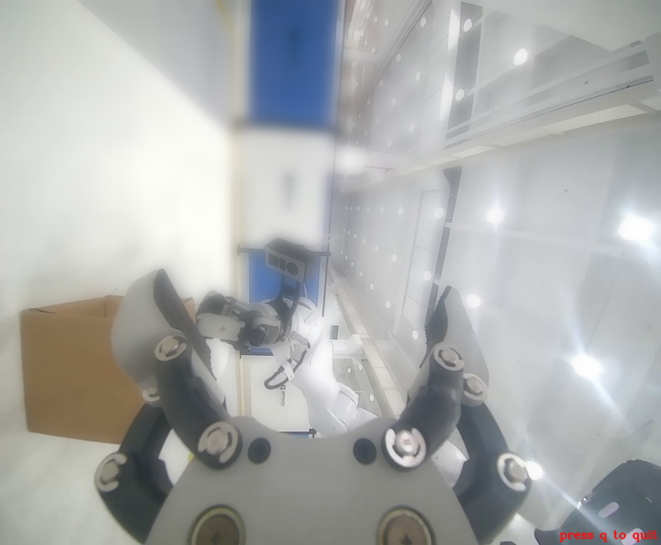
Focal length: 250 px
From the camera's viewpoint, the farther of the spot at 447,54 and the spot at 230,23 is the spot at 447,54.
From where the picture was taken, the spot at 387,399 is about 5.87 m away.
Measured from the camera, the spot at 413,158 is 5.56 m away.
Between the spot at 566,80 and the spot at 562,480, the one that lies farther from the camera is the spot at 562,480.
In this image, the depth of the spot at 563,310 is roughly 3.51 m.
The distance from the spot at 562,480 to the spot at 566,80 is 6.01 m.
